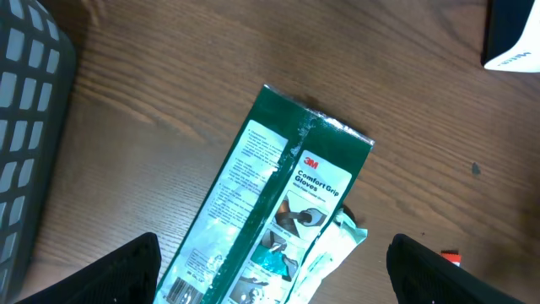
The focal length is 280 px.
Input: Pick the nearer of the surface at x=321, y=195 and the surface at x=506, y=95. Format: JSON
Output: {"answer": "surface at x=321, y=195"}
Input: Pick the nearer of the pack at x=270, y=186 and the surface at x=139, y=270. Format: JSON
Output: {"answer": "surface at x=139, y=270"}
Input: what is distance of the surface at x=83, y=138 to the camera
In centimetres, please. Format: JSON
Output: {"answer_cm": 30.6}
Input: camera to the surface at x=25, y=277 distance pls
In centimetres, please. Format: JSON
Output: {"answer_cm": 30.8}
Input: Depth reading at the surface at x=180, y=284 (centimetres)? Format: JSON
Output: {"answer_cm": 30.8}
